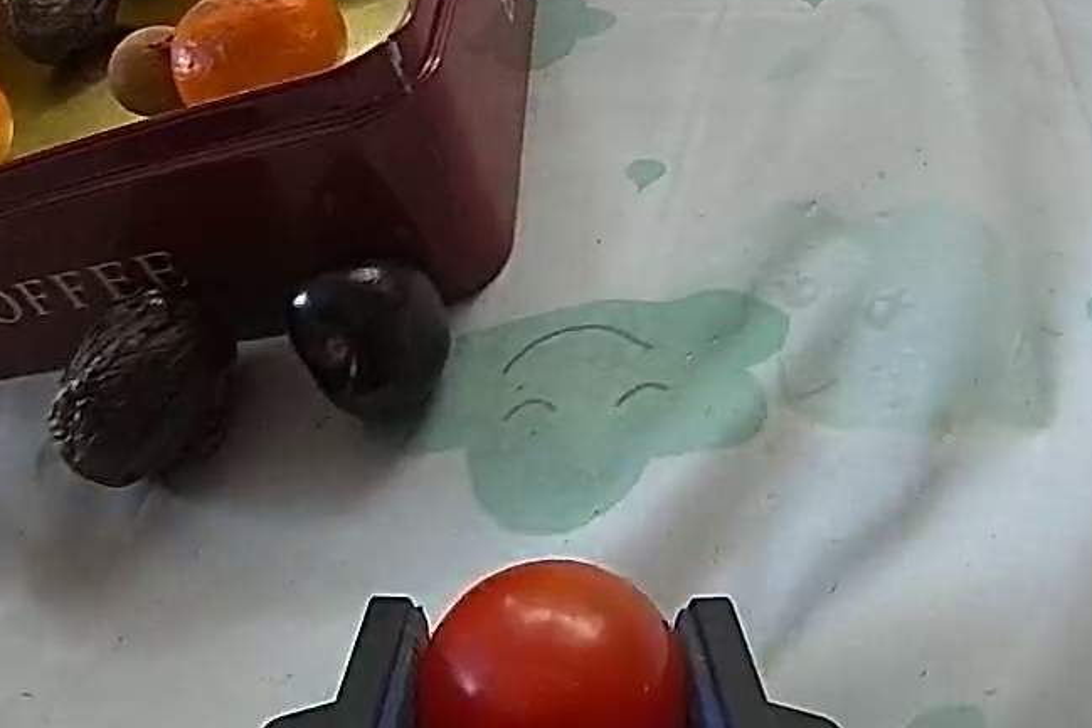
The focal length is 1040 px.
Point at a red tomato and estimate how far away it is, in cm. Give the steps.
Position in the image: (547, 675)
Edges: (418, 693), (683, 693)
Apparent span = 683 - 418 = 265 px
Physical span ≈ 2.8 cm
Distance = focal length · physical span / apparent span = 1040 · 2.8 / 265 = 11.0 cm
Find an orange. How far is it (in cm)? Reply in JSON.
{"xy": [266, 29], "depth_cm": 21.5}
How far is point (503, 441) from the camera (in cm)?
16.3
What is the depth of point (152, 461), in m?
0.16
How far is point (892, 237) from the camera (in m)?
0.17
